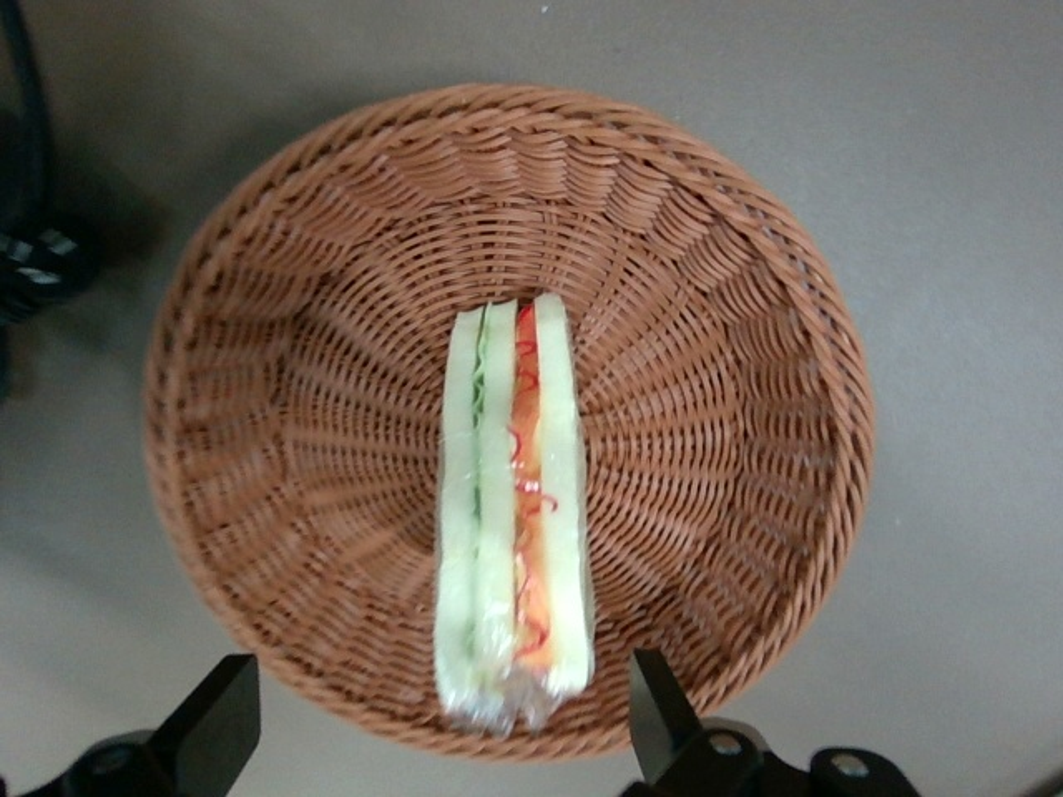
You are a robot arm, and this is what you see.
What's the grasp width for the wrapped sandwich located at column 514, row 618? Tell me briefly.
Somewhere near 5.5 cm.
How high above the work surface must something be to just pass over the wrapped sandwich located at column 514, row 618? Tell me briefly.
Its top is 10.3 cm up.
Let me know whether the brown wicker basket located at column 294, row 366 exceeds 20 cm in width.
Yep
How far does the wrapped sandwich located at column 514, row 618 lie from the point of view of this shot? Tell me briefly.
23.1 cm.
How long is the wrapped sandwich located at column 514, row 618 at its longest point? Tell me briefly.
About 16.3 cm.
